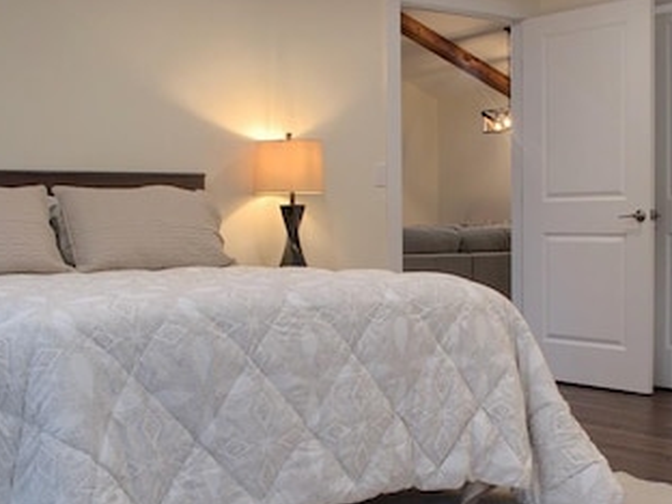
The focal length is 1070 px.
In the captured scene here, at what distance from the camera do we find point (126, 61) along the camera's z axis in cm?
455

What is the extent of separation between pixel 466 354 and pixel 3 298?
122cm

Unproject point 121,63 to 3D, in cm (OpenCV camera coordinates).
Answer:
(-88, -78, 454)

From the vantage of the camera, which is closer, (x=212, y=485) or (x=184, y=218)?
(x=212, y=485)

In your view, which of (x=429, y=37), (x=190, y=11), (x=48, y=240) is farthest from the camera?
(x=429, y=37)

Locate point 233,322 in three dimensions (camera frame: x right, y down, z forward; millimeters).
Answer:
(-247, 171, 2620)

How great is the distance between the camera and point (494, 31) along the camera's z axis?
29.3 ft

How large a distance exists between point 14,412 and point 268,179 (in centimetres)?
252

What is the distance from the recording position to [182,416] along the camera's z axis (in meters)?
2.50

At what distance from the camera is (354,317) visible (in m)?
2.80

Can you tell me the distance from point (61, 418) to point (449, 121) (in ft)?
29.9

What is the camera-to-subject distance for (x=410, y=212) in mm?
11160

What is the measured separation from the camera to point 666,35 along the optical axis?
527 cm

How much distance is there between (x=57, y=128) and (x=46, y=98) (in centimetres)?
12

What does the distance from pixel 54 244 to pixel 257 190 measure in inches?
43.6

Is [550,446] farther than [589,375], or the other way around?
[589,375]

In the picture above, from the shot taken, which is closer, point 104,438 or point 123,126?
point 104,438

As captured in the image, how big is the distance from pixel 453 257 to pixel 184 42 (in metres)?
3.36

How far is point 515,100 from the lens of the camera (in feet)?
19.0

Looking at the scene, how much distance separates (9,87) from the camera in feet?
14.0

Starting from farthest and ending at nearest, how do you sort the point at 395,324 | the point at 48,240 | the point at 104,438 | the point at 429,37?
the point at 429,37, the point at 48,240, the point at 395,324, the point at 104,438

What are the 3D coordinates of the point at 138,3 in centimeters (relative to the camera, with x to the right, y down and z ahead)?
(-82, -103, 459)

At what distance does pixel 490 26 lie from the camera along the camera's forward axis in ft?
29.0
